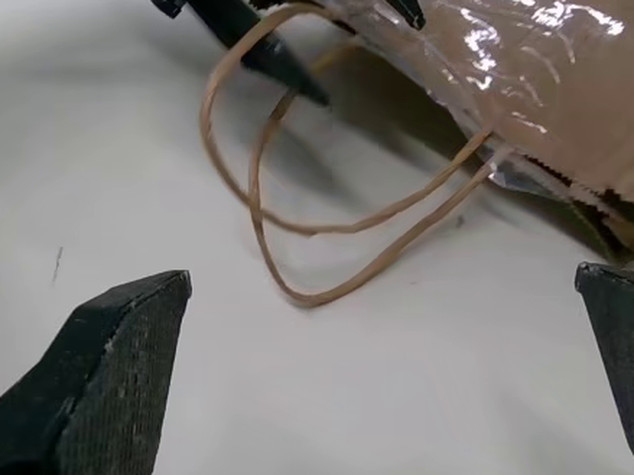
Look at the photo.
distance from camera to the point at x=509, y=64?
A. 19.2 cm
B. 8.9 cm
A. 19.2 cm
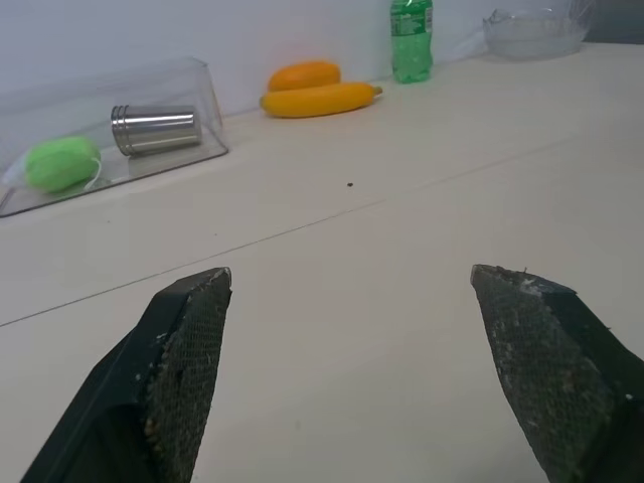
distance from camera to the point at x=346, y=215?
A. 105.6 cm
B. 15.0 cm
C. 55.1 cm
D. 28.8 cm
D. 28.8 cm
